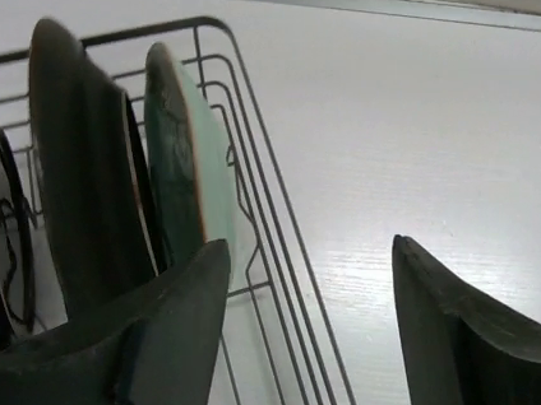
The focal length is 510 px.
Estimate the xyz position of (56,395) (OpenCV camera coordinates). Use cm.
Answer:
(-2.4, 2.2, 6.2)

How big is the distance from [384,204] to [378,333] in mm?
114

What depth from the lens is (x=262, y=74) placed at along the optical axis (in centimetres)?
50.8

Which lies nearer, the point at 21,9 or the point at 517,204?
the point at 517,204

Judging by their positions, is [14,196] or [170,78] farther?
[14,196]

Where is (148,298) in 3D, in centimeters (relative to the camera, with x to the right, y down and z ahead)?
(-2.3, 1.9, 10.2)

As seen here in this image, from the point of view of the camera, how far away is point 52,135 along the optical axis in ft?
0.748

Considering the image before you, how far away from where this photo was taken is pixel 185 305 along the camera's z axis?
0.359 feet

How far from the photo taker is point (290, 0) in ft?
1.808

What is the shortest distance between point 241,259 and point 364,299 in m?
0.108

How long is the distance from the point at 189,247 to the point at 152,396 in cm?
15.9

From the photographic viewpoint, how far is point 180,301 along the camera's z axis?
10.6cm

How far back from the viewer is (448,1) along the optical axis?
0.551 metres

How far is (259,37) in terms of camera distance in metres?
0.527

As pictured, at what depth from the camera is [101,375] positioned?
73 millimetres

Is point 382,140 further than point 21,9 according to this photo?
No

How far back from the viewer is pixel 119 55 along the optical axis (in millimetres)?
520

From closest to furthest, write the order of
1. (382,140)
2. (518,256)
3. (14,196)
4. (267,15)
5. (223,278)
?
1. (223,278)
2. (14,196)
3. (518,256)
4. (382,140)
5. (267,15)

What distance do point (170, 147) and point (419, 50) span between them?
36.1 centimetres

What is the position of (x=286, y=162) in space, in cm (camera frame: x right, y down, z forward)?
(1.5, -3.7, 46.8)

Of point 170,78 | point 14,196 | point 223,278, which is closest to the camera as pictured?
point 223,278

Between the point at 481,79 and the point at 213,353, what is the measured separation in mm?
466

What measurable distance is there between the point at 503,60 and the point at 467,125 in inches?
3.87
